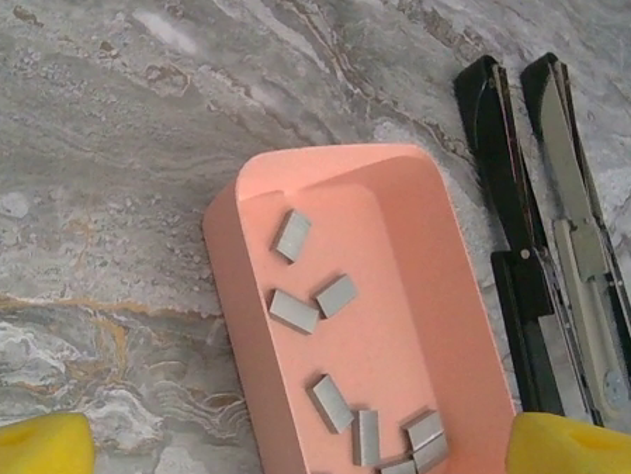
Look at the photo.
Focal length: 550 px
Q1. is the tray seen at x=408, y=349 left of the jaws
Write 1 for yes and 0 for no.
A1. 0

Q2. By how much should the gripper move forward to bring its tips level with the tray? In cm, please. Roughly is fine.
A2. Approx. 18 cm.

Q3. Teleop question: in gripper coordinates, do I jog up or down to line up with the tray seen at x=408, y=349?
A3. Down.

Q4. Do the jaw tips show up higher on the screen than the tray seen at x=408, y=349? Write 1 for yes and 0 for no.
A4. 0.

